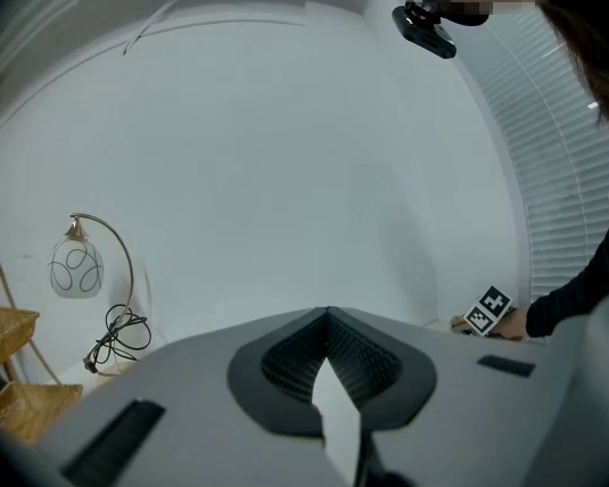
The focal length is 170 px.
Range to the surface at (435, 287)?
50.3 cm

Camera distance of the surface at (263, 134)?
41.9 cm

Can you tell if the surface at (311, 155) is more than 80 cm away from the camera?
no

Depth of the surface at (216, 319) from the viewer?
38.7 cm

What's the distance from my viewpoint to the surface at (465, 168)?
36.3 cm

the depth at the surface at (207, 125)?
39.2 cm

